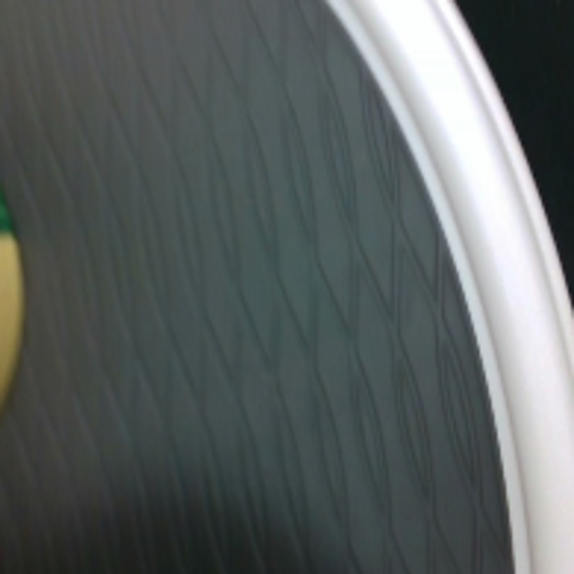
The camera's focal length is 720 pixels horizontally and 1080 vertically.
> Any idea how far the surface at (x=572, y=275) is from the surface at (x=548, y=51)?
about 0.066 m
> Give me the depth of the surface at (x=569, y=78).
about 0.315 m
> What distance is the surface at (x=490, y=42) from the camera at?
about 0.325 m
